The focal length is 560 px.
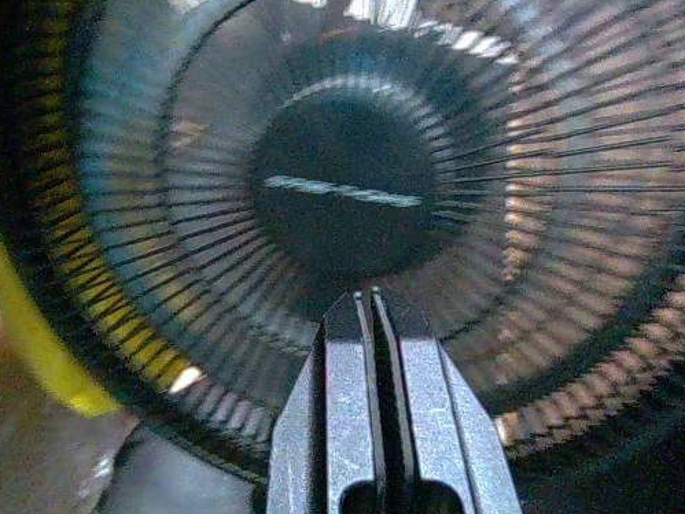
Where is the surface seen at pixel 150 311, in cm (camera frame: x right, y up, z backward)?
(-10.9, -3.1, -31.1)

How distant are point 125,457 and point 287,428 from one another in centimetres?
56.8

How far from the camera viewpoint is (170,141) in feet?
0.916

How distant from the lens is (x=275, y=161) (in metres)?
0.259

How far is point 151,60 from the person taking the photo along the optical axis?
0.868 ft

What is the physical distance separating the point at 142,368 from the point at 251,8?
8.13 inches

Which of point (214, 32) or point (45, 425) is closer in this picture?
point (214, 32)

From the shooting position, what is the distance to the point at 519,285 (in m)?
0.279

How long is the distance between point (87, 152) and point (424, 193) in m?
0.176

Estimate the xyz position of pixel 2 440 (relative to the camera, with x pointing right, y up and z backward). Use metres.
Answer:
(-0.243, -0.131, -0.385)

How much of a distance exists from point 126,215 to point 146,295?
0.046 m

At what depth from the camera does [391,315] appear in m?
0.096

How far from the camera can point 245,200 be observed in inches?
10.87

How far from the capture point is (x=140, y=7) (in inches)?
10.02

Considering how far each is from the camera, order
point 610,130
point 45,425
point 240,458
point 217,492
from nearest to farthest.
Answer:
point 610,130 < point 240,458 < point 45,425 < point 217,492

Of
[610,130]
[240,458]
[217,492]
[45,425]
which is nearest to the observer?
[610,130]

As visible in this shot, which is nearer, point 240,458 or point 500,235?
point 500,235

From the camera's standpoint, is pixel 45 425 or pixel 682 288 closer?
pixel 682 288

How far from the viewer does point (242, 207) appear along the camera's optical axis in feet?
0.914

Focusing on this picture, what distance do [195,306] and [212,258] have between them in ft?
0.105

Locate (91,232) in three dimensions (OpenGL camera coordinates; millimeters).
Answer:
(-138, 13, -297)

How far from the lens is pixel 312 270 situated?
27.7 centimetres
